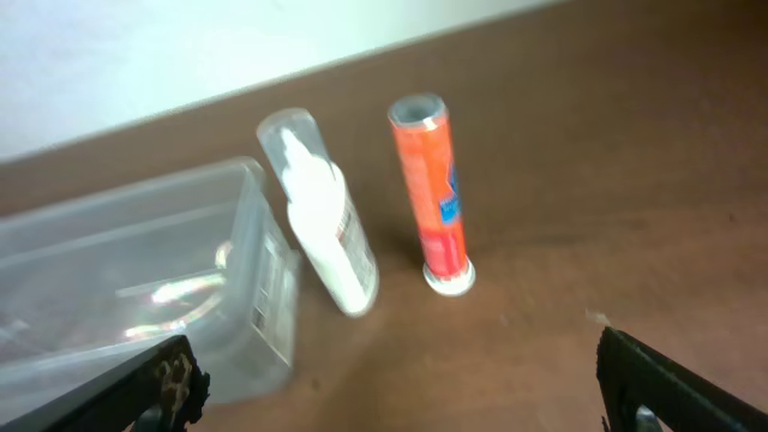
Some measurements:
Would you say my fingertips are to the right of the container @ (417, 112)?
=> No.
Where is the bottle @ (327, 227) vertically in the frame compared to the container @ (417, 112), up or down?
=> down
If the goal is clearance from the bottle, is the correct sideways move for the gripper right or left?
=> right
